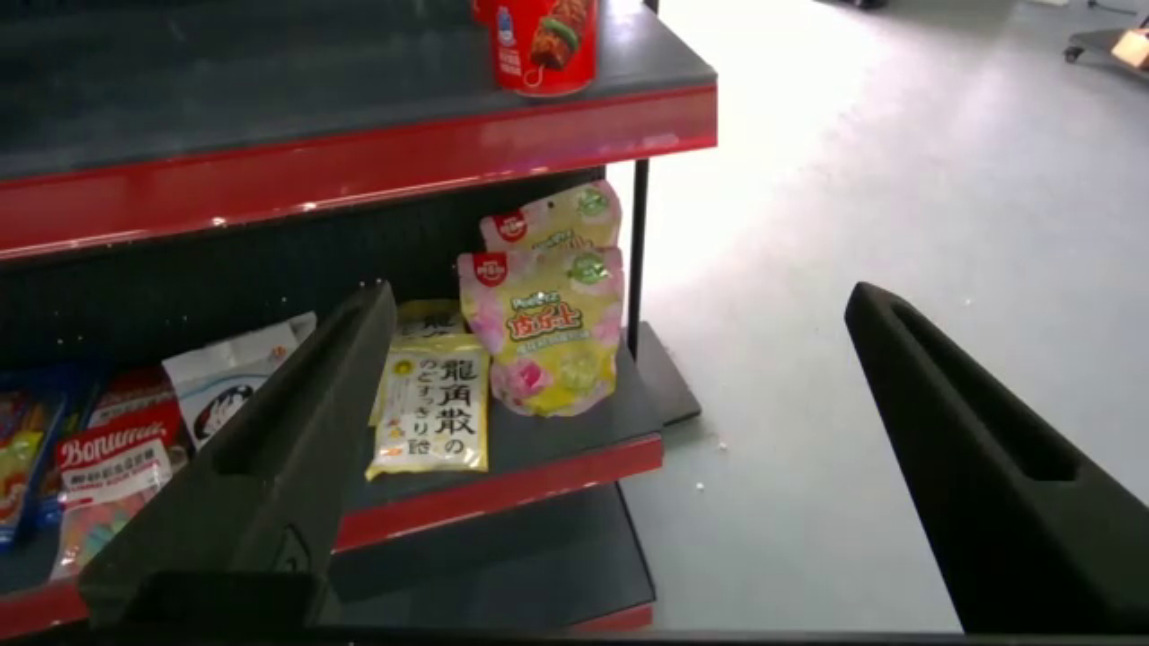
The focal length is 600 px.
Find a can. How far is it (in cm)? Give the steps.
Location: (544, 29)
Edge pixels: (492, 48), (595, 48)
Size in the image = 595 - 492 = 103 px
True size ≈ 6.1 cm
Depth = focal length * true size / size in the image = 600 * 6.1 / 103 = 35.5 cm
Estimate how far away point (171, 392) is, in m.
0.71
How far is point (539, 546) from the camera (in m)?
1.04
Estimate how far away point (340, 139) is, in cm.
33.7
